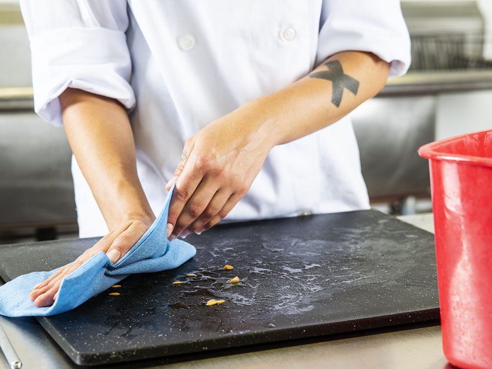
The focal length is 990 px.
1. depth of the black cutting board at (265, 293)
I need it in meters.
1.001
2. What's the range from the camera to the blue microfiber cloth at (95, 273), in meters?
0.972
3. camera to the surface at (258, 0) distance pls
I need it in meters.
1.288
